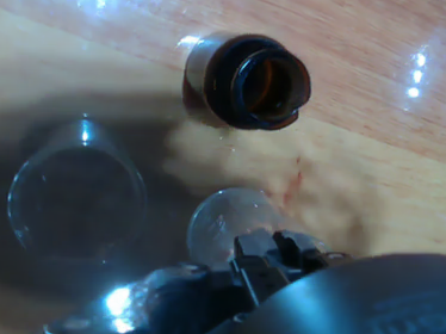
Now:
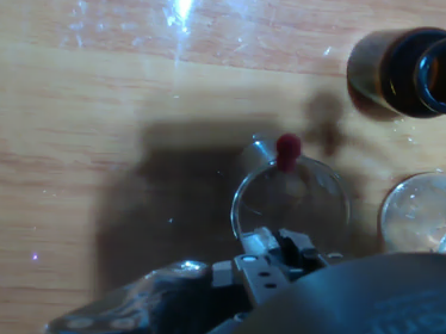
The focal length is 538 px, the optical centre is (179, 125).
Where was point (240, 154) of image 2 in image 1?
[53, 131]
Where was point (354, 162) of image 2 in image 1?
[174, 162]
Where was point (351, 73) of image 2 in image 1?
[188, 69]
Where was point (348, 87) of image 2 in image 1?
[184, 83]
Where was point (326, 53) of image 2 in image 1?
[167, 41]
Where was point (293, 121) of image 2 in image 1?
[120, 106]
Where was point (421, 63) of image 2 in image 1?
[241, 69]
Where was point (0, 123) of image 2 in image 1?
out of view
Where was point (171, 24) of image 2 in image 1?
out of view
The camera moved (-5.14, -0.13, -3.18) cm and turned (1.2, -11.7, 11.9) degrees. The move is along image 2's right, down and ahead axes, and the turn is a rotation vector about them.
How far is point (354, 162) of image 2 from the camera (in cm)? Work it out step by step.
Match in image 1: (174, 162)
Lens distortion: small
Without the rotation = (174, 162) rotated by (-1.2, 11.7, -11.9) degrees = (294, 163)
Parallax in x = 294 - 354 = -60 px
Pixels from centre = 294 - 179 = 115 px
Depth = (focal length * move right - pixels from centre * move ahead) / parallax = (538 * (-5.14) - 115 * (-3.18)) / (-60) = (-2765.32 - (-365.7)) / (-60) = -2399.62 / (-60) = 40.0 cm
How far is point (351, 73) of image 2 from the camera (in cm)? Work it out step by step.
Match in image 1: (188, 69)
Lens distortion: small
Without the rotation = (188, 69) rotated by (-1.2, 11.7, -11.9) degrees = (288, 67)
Parallax in x = 288 - 351 = -63 px
Pixels from centre = 288 - 179 = 109 px
Depth = (focal length * move right - pixels from centre * move ahead) / parallax = (538 * (-5.14) - 109 * (-3.18)) / (-63) = (-2765.32 - (-346.62)) / (-63) = -2418.7 / (-63) = 38.4 cm
